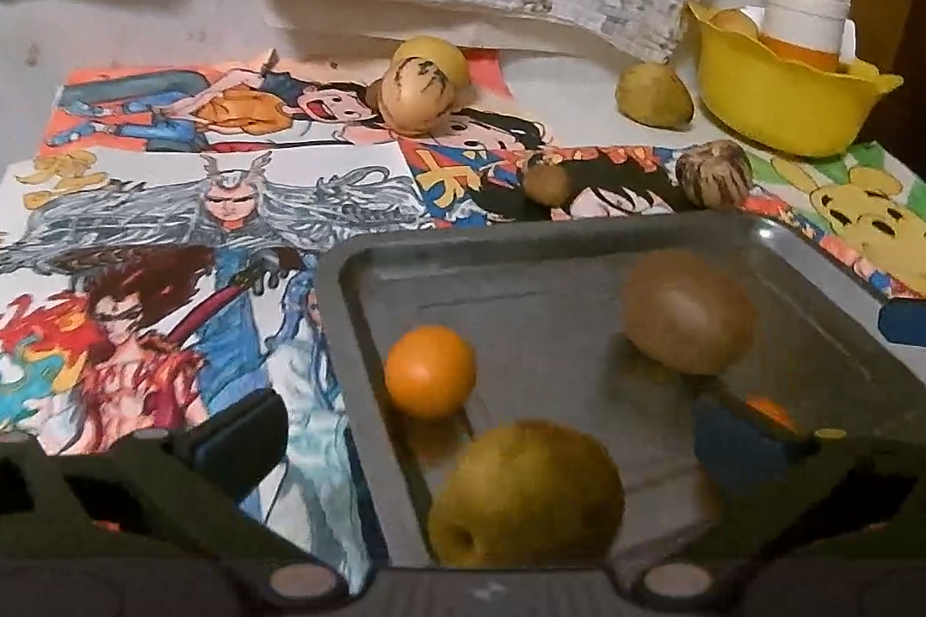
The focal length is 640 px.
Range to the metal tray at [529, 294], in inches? 12.3 in
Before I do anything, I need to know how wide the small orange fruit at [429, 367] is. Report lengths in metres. 0.033 m
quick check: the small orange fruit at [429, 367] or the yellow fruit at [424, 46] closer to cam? the small orange fruit
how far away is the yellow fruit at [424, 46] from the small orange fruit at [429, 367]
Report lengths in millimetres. 322 mm
